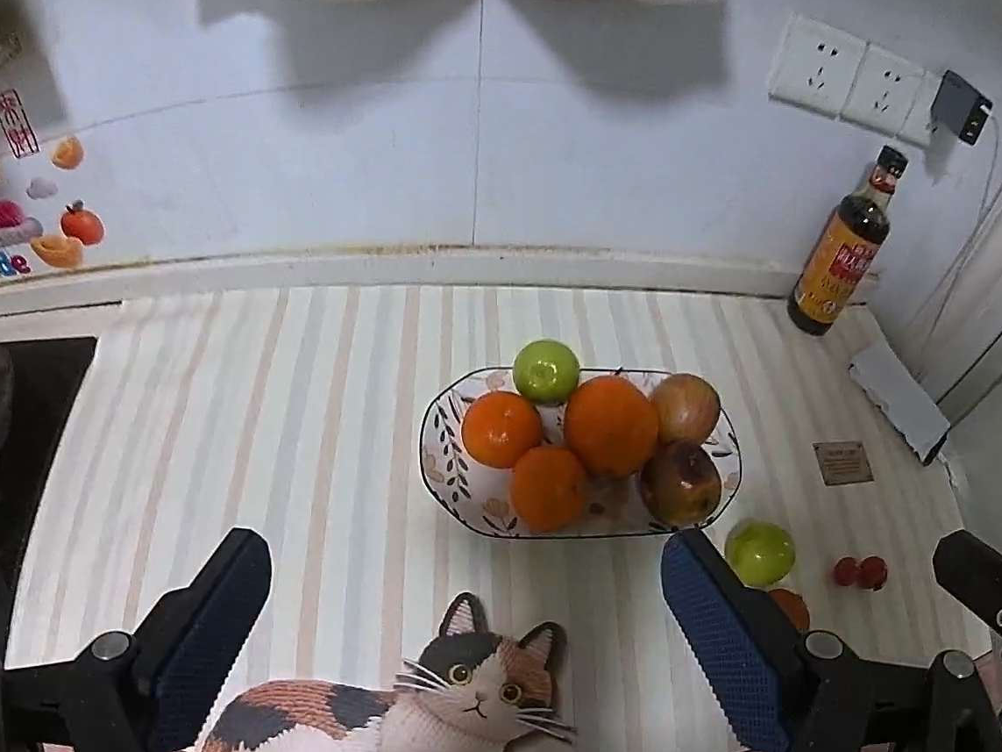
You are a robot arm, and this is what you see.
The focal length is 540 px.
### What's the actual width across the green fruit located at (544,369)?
5.3 centimetres or so.

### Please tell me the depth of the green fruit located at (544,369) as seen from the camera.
Depth: 41.6 centimetres.

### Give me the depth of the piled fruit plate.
Around 38.6 centimetres.

